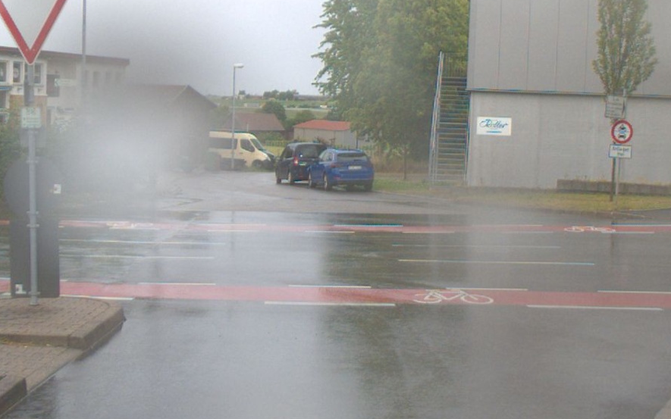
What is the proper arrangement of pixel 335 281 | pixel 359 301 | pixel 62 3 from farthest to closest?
pixel 335 281
pixel 359 301
pixel 62 3

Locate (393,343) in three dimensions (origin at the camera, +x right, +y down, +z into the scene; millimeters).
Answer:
(515, 1136, 10964)

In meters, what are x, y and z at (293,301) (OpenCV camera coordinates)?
(-0.50, 1.03, 14.36)

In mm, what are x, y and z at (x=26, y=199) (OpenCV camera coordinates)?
(-8333, -258, 32607)

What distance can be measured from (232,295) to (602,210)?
17.8 metres

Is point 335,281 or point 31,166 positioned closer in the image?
point 335,281

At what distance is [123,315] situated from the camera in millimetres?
12009

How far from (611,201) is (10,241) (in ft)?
53.0

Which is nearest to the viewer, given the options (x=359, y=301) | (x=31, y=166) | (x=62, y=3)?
(x=62, y=3)

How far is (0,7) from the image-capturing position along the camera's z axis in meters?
11.7

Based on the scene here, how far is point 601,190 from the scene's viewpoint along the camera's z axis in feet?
126

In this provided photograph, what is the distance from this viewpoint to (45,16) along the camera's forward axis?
11.8 meters

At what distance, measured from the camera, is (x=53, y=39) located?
38.9 ft

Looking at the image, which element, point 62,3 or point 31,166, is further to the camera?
point 31,166

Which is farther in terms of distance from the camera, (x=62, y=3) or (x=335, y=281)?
(x=335, y=281)

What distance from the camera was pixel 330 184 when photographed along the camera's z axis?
149ft

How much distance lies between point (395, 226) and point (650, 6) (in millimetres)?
20344

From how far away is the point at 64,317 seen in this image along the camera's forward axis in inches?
456

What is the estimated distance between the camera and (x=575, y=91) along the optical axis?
4341 centimetres

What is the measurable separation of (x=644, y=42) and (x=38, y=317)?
26660 millimetres

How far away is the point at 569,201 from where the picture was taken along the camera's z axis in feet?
110

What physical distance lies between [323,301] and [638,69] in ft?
101

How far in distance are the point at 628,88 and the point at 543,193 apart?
13.7ft
